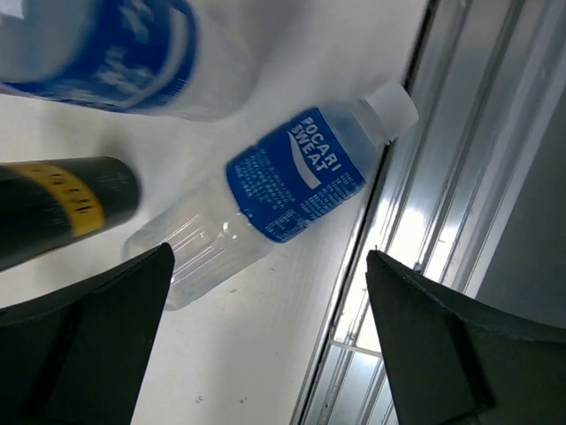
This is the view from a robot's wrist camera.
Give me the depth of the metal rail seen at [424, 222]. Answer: 9.7 inches
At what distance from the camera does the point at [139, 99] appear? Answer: 5.4 inches
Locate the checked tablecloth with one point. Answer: The camera can't see the checked tablecloth from here.
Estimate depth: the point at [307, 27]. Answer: 9.2 inches
